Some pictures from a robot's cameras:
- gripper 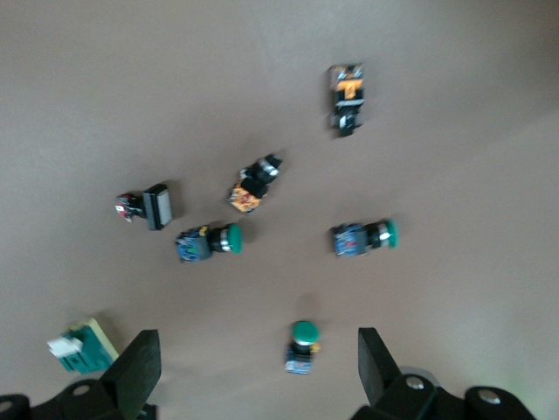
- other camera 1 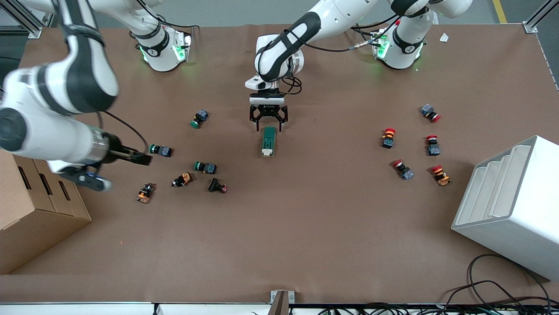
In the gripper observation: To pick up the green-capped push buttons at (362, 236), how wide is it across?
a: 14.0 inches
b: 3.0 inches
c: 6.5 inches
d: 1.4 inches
d: 1.4 inches
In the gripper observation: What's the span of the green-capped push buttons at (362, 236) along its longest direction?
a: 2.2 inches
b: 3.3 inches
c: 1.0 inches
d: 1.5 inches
b: 3.3 inches
